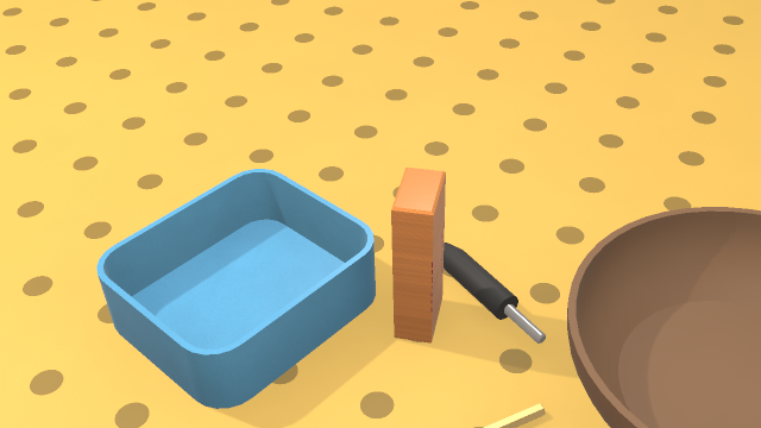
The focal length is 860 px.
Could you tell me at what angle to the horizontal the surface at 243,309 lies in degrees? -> 0 degrees
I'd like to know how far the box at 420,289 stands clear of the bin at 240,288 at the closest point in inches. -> 0.4 inches
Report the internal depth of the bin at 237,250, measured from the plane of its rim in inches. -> 0.9 inches
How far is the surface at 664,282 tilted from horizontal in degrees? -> 43 degrees
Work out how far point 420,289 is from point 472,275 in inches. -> 1.3 inches
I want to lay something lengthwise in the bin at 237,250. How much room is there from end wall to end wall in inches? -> 2.9 inches
